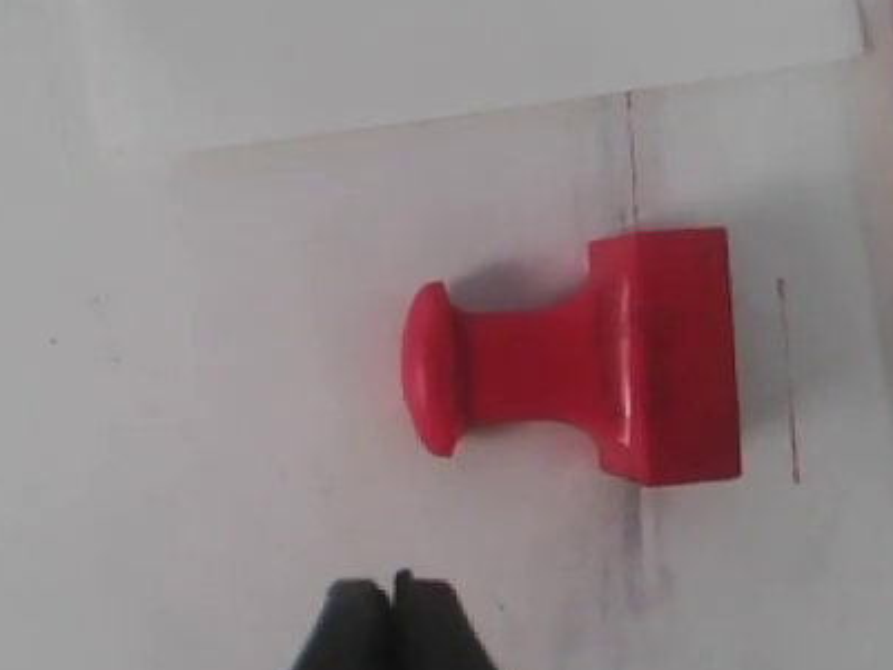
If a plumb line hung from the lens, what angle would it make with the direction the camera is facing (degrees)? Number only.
20
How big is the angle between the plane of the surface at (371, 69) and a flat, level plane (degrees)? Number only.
1
